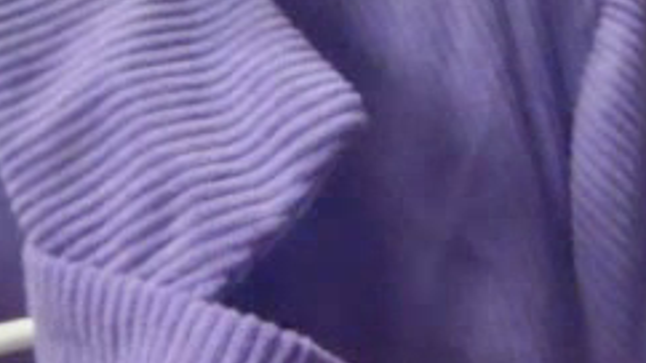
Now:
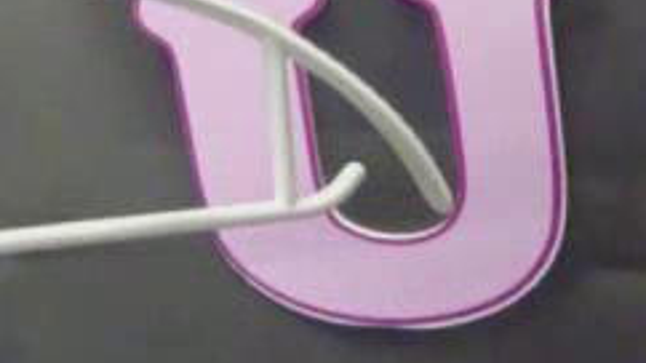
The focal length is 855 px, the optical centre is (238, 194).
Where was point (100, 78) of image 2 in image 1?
hidden
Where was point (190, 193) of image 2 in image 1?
hidden
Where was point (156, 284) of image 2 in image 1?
hidden
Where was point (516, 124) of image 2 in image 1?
out of view
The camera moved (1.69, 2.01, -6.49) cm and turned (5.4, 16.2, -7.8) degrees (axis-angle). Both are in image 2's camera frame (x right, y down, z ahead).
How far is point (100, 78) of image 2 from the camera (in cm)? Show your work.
In image 1: hidden, so can't triangulate
Depth by eye ≈ 60.1 cm
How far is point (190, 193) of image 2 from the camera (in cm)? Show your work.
In image 1: hidden, so can't triangulate
Depth by eye ≈ 58.6 cm
